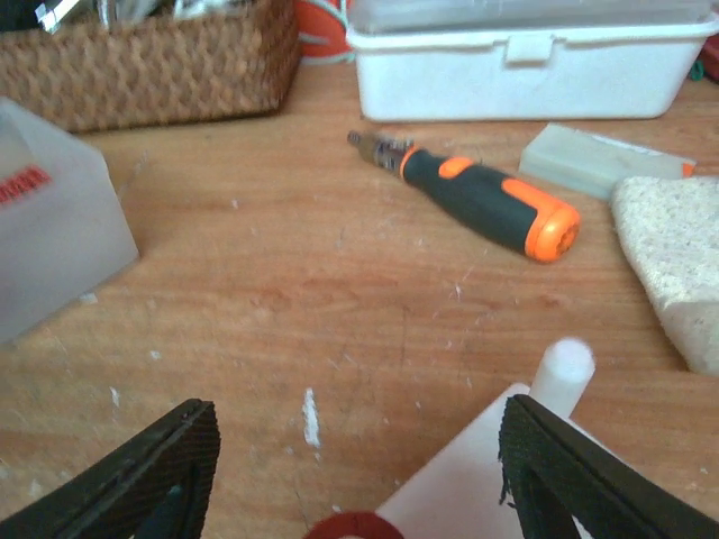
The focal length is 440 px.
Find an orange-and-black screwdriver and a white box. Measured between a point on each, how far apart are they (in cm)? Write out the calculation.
Orange-and-black screwdriver: at (500, 207), depth ≈ 23.9 cm
White box: at (590, 72), depth ≈ 32.5 cm
Difference across the image ≈ 14.9 cm
Depth difference = 32.5 − 23.9 = 8.6 cm
Total distance = √(difference across the image² + depth difference²) = √(14.9² + 8.6²) = 17.2 cm
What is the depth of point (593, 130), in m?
0.35
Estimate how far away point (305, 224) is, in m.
0.29
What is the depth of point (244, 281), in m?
0.26
